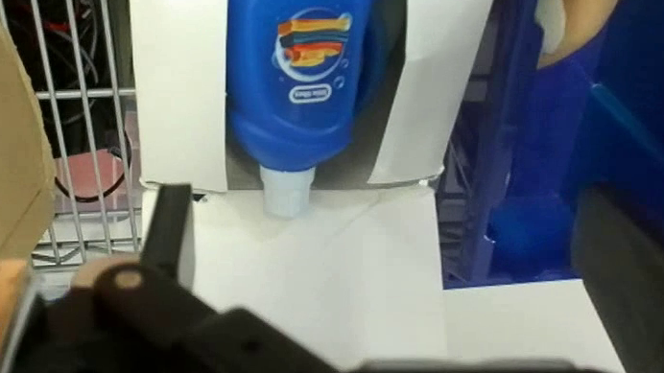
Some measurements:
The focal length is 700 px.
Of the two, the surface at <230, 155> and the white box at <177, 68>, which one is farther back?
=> I think the surface at <230, 155>.
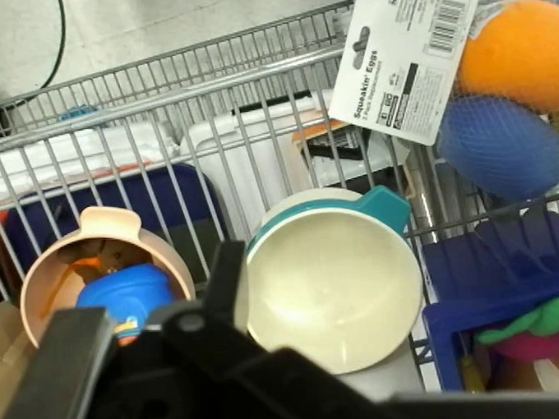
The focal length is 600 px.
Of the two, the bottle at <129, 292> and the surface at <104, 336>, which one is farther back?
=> I think the bottle at <129, 292>.
